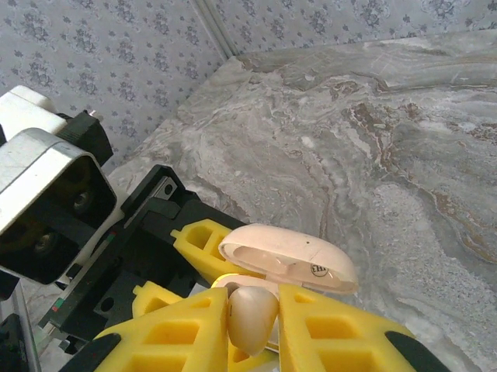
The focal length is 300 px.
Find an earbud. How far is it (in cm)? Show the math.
Location: (252, 305)
Edges: (238, 347), (259, 287)
Size in pixels = sqrt((259 - 238)^2 + (347 - 287)^2) = 64 px
True size ≈ 1.8 cm
Depth = focal length * true size / size in pixels = 300 * 1.8 / 64 = 8.4 cm
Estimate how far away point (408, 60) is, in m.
0.444
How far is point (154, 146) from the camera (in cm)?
66.9
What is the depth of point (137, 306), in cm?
12.5
